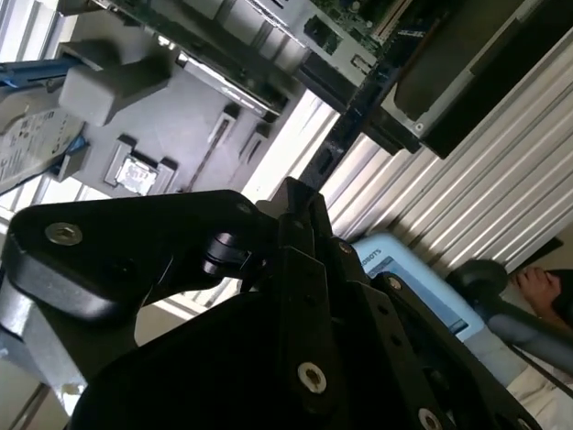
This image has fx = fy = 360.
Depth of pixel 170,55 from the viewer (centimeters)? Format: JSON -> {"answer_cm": 33.5}
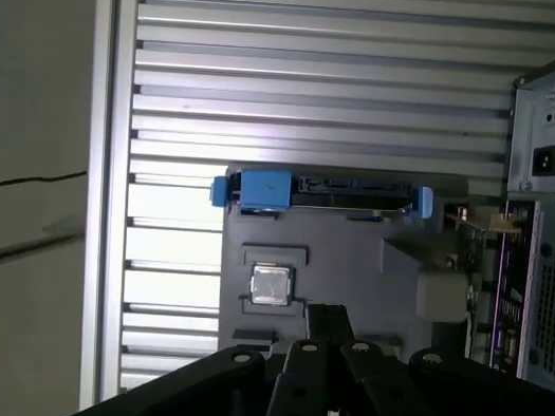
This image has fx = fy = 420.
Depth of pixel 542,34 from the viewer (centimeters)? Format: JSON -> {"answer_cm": 35.9}
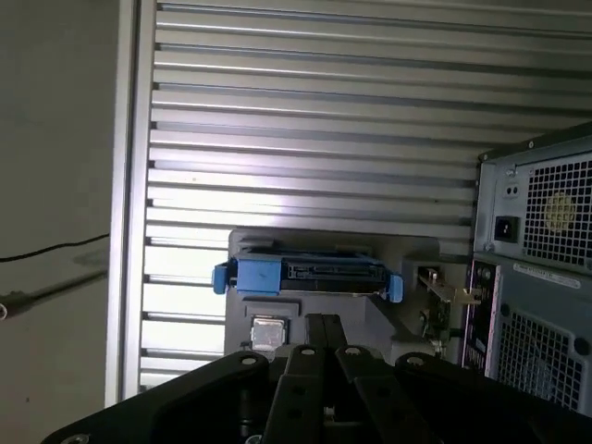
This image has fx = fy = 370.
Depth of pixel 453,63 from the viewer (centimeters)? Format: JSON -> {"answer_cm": 37.0}
